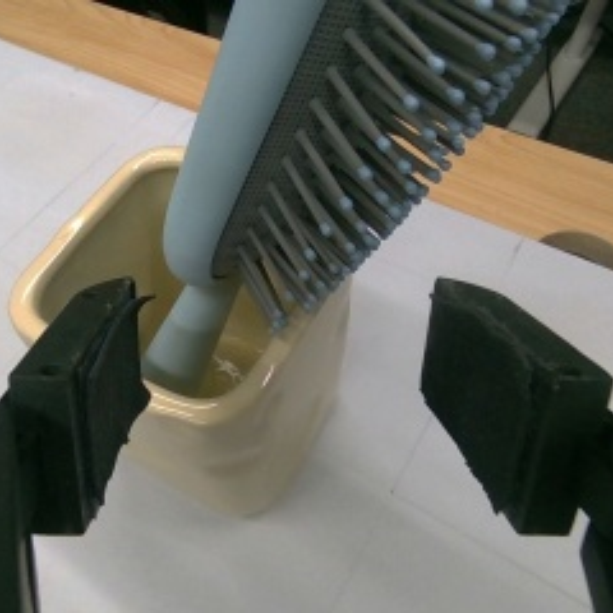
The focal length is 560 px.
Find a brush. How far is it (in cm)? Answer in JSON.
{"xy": [358, 83], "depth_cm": 8.9}
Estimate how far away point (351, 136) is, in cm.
9.7
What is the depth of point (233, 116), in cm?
9.2
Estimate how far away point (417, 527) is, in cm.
21.3
